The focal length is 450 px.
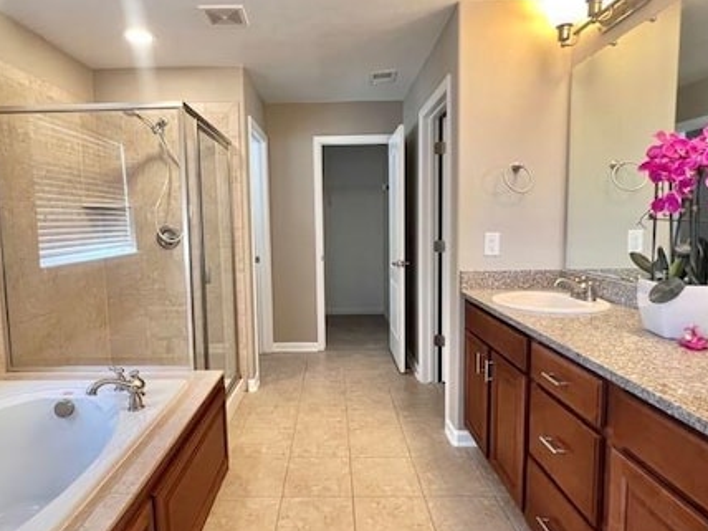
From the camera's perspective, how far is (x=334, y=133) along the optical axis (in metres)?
4.06

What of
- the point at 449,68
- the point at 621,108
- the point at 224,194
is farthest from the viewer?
the point at 224,194

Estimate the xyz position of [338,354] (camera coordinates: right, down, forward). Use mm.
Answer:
(-163, 812, 4128)

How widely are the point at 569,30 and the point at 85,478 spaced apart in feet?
8.60

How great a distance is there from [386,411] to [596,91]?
6.96 feet

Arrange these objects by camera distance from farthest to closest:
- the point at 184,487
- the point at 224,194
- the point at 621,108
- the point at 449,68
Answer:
the point at 224,194
the point at 449,68
the point at 621,108
the point at 184,487

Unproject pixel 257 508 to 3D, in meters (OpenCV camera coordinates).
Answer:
(-0.43, 1.05, 1.94)

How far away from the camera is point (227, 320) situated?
121 inches

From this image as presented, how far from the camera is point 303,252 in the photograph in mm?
4069

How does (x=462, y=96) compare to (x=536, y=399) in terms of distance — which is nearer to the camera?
(x=536, y=399)

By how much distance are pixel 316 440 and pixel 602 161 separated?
2.03 metres

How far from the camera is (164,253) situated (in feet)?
9.07

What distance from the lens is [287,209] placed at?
13.3 feet

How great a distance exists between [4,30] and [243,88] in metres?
1.37

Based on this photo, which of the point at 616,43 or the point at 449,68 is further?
the point at 449,68

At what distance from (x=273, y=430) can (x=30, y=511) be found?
126cm

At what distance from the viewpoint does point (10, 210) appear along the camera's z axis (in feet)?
7.15

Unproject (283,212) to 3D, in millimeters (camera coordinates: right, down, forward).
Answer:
(-652, -479, 4042)

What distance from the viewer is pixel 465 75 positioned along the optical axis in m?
2.31

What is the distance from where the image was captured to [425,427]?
8.94 feet

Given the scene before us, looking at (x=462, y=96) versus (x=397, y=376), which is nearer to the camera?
(x=462, y=96)

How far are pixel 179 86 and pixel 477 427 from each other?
9.26 feet

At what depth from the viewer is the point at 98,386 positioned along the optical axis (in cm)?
176
